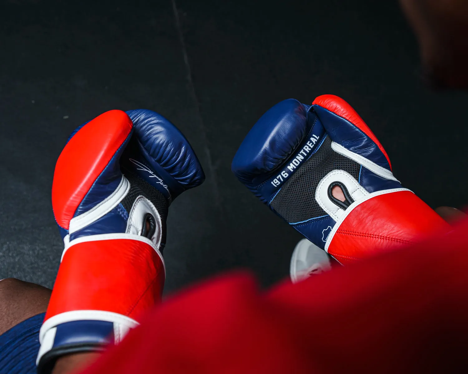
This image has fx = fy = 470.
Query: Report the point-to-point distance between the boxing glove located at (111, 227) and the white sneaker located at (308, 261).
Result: 33.8 cm
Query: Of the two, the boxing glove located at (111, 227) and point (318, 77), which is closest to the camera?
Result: the boxing glove located at (111, 227)
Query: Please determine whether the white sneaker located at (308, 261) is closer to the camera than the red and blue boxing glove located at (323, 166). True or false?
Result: false
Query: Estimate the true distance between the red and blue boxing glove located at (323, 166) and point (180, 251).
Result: 28.5 cm
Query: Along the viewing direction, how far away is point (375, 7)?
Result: 94.8 cm
